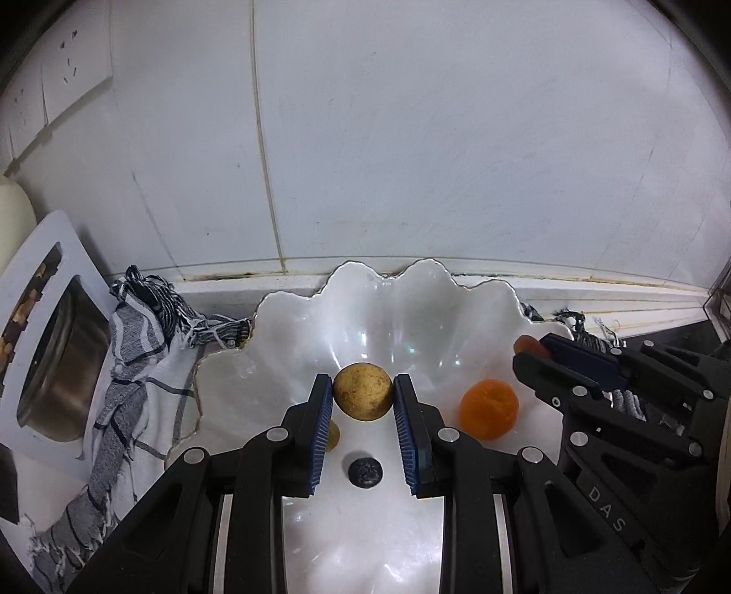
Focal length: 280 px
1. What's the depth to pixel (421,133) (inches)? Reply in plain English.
Depth: 6.0 in.
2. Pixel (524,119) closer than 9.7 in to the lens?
yes
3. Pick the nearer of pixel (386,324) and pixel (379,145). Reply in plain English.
Pixel (379,145) is in front.
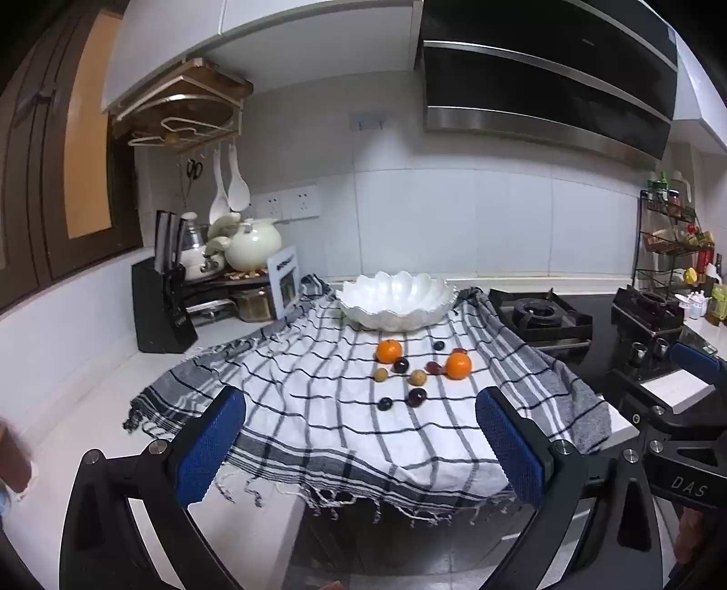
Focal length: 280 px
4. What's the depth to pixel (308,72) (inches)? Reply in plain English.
Depth: 21.3 in.
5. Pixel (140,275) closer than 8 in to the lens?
no
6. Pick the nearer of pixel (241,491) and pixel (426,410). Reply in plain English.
Pixel (241,491) is in front.
